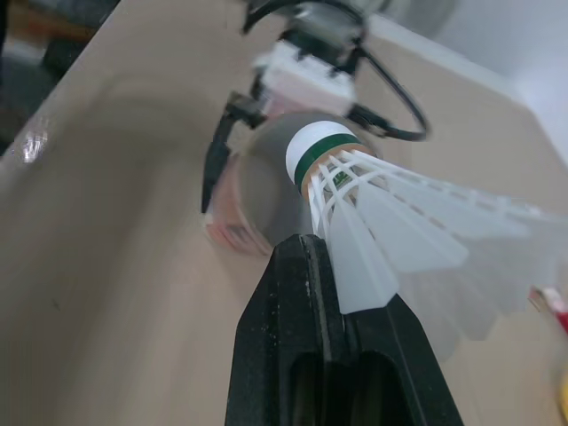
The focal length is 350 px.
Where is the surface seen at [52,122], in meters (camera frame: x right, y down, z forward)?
(-0.189, -0.074, 0.284)

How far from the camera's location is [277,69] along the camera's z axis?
0.610 feet

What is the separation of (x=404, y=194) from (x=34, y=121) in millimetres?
307

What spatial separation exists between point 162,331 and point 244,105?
0.152 meters

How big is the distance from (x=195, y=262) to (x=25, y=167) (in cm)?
14.2

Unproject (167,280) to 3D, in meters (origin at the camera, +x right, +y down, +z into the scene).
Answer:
(-0.081, 0.046, 0.240)

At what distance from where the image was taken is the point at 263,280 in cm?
7.1

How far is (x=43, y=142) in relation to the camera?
0.886ft

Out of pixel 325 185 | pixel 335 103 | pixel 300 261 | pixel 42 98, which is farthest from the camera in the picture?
pixel 42 98

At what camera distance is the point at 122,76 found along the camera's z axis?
34.1 centimetres

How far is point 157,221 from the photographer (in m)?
0.263

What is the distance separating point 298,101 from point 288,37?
0.064 m

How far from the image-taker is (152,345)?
0.697 feet

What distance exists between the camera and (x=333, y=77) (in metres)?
0.201

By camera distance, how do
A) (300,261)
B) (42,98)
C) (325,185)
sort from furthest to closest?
(42,98)
(325,185)
(300,261)

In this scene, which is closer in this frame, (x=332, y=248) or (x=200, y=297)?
(x=332, y=248)

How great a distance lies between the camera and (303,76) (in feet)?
0.613

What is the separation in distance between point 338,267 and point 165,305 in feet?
0.622

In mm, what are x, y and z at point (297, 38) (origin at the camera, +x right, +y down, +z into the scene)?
(9, -114, 229)

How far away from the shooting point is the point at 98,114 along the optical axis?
30.4cm

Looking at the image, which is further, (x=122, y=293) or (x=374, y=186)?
(x=122, y=293)

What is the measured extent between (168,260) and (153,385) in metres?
0.082

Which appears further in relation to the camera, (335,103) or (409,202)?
(335,103)
